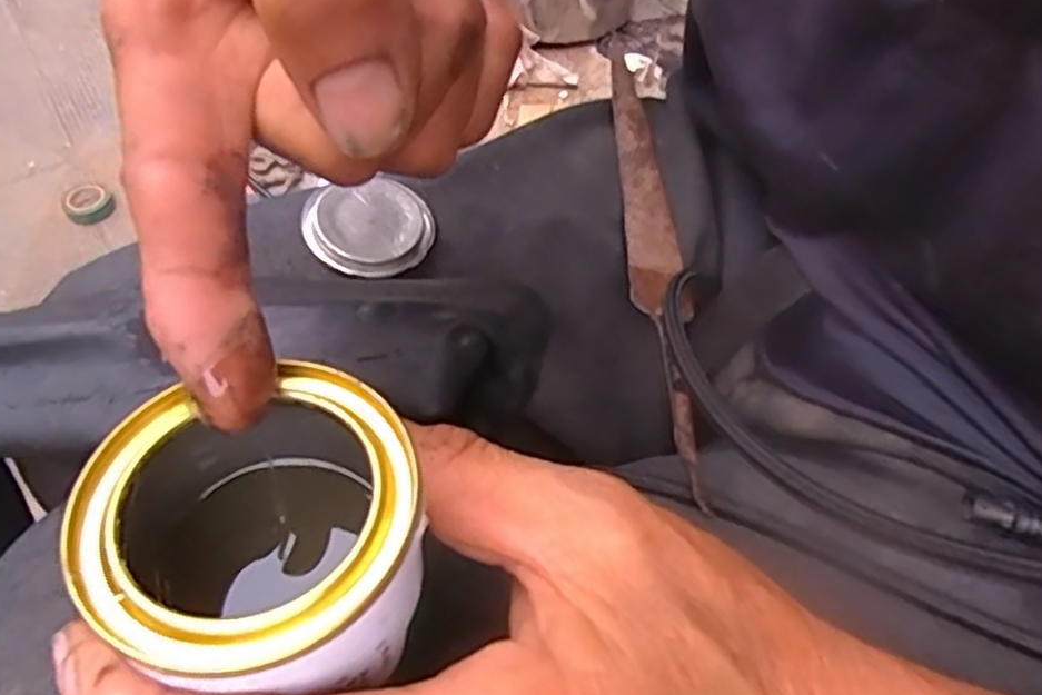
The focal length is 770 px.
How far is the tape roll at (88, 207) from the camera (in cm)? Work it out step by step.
Edges: (61, 204), (115, 204)
Actual span ≈ 6.8 cm
Span in the image = 115 − 61 = 54 px
Depth = focal length × actual span / span in the image = 770 × 6.8 / 54 = 97.0 cm
